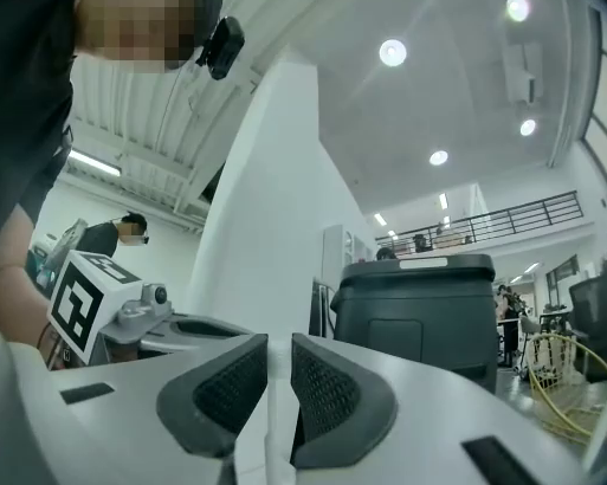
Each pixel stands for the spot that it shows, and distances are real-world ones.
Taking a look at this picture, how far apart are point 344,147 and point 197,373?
16.423 ft

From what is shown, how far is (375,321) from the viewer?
1.598 ft

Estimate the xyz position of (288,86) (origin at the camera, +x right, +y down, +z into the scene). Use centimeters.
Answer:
(-4.3, -62.0, 58.5)

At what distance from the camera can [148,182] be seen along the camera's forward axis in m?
2.357

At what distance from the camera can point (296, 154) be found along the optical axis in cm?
50.3

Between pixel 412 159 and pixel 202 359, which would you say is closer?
pixel 202 359

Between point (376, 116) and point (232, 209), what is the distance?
451.4cm

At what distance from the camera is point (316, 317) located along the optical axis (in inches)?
34.81

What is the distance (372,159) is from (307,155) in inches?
190.09

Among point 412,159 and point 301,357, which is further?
point 412,159

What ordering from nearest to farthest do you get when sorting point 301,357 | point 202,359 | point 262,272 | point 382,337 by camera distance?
1. point 202,359
2. point 301,357
3. point 262,272
4. point 382,337

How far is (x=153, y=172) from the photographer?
2.140 metres

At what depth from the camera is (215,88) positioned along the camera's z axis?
1215mm

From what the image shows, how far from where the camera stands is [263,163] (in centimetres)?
39.2

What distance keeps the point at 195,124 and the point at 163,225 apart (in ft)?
8.220

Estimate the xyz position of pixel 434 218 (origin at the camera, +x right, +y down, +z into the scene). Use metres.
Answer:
(4.224, -0.784, 5.185)

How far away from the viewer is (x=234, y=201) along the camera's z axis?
1.055 ft

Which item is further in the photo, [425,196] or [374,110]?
[425,196]

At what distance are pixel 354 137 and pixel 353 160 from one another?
2.295 feet

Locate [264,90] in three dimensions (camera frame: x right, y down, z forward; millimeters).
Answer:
(-141, -627, 597)

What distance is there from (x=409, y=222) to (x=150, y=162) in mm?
6735

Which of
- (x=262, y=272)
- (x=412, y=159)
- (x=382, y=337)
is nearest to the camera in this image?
(x=262, y=272)

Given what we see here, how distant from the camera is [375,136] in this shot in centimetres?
392.4
